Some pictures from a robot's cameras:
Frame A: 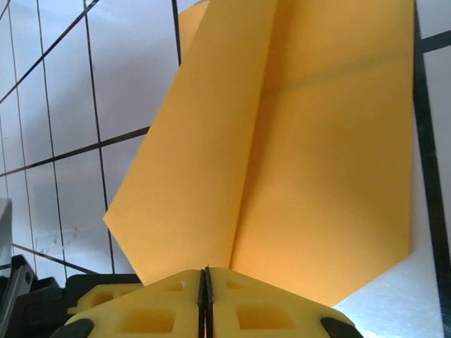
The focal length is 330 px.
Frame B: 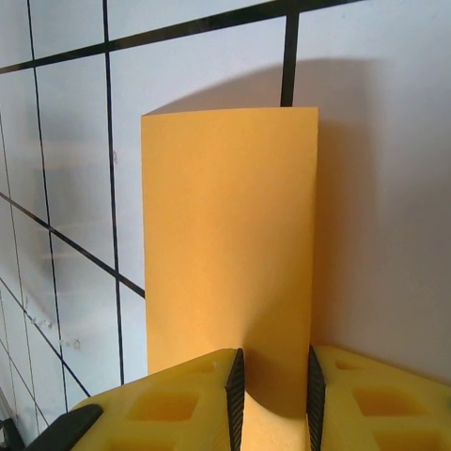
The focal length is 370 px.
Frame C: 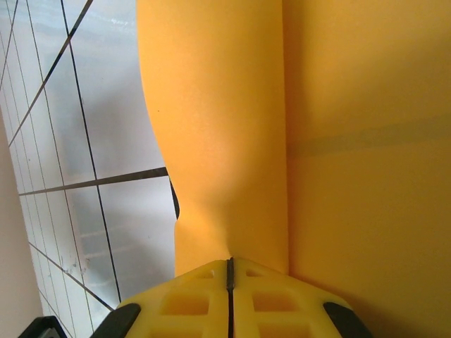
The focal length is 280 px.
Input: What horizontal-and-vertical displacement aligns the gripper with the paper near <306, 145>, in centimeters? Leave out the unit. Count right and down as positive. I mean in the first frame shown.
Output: [3.7, -2.6]
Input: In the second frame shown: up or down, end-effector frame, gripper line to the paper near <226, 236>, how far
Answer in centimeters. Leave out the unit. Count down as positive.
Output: -2.8
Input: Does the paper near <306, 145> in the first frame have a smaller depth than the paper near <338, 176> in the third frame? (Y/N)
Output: N
